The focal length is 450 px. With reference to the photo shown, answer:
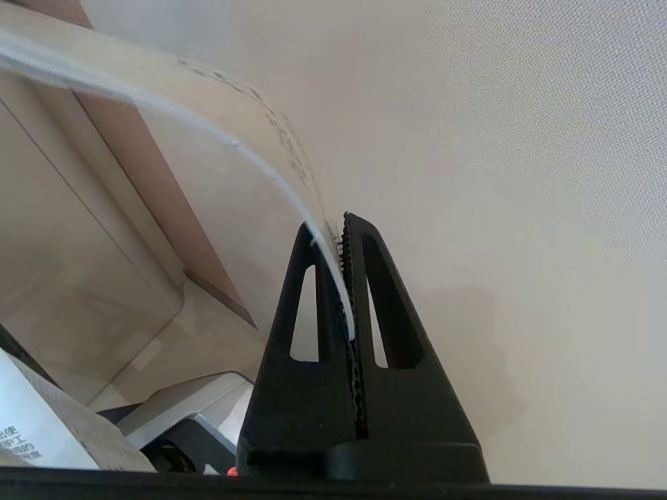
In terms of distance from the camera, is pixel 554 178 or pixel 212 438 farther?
pixel 212 438

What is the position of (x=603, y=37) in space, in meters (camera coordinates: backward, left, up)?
(-0.198, -0.113, 0.089)

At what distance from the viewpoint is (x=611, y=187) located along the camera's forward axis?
24.1 cm

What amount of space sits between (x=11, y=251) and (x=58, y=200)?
0.114 m

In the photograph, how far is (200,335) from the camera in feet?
3.309

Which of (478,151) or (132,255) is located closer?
(478,151)

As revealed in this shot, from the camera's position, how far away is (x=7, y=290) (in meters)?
0.723

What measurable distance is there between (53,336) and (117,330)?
0.446 ft

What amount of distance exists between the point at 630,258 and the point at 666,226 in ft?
0.096

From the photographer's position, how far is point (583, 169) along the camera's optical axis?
0.243 metres

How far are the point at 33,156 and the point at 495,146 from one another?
0.720 m

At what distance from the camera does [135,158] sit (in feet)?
2.455

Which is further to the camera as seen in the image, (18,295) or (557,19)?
(18,295)

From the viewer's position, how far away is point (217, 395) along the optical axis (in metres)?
0.635

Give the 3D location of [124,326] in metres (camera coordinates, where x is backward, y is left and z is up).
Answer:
(-0.944, 0.457, -0.166)

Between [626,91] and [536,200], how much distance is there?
79 millimetres

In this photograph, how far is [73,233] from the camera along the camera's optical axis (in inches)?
30.85

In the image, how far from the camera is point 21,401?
0.188 meters

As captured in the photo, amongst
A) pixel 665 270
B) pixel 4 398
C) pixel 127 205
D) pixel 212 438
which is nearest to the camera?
pixel 4 398

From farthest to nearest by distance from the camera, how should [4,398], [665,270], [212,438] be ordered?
[212,438], [665,270], [4,398]

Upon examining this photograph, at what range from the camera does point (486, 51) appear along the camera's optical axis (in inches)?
9.15

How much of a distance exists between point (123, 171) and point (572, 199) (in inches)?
30.81

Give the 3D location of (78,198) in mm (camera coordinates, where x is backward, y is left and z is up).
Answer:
(-771, 459, 92)
